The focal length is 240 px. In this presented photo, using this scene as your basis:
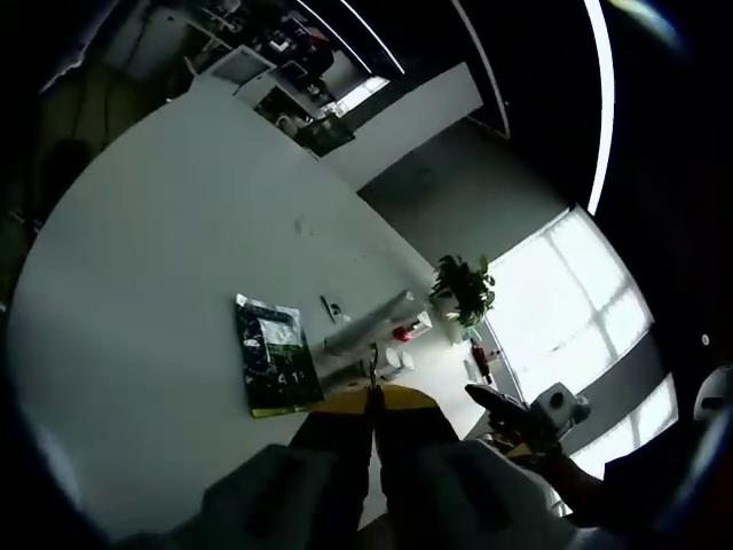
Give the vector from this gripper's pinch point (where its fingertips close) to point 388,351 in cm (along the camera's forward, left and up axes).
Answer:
(16.7, -2.5, -4.4)

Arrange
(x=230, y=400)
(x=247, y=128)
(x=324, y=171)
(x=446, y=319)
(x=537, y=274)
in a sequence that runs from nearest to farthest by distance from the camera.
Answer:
(x=230, y=400) → (x=247, y=128) → (x=324, y=171) → (x=446, y=319) → (x=537, y=274)

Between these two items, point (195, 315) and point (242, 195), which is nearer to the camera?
point (195, 315)

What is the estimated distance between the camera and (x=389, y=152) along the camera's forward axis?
280.0cm

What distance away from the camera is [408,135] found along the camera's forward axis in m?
2.65

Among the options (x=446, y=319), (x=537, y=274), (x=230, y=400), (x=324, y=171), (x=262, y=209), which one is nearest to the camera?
(x=230, y=400)

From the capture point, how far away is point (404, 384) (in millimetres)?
517

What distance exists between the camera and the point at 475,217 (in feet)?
9.09

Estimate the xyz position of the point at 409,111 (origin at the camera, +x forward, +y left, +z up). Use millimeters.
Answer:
(2392, -460, 1952)

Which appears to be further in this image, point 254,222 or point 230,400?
point 254,222

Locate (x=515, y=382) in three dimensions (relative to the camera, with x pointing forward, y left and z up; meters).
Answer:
(1.959, -1.472, -1.087)

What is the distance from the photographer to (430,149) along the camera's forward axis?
3494 mm

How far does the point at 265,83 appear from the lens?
4.657 ft

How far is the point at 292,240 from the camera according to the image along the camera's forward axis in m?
0.48

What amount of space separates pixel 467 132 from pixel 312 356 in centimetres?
416.6

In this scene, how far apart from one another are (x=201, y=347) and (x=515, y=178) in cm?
346.9

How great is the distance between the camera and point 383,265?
0.88m

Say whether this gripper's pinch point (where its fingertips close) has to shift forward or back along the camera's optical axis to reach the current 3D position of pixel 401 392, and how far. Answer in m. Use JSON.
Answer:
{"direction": "back", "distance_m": 0.023}

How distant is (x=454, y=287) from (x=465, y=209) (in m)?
2.15

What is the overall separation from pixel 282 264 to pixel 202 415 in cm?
29.4

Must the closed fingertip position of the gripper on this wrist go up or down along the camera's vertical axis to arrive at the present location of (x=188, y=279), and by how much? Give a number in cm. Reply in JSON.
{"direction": "up", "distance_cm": 4.6}

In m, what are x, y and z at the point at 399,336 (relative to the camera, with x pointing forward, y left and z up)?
(0.338, -0.040, -0.088)

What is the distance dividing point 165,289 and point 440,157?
386.9 cm

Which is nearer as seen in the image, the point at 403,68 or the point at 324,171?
the point at 324,171

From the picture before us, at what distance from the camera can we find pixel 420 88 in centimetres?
216.9

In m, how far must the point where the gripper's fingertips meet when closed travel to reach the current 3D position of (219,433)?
0.18

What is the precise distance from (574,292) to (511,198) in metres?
1.39
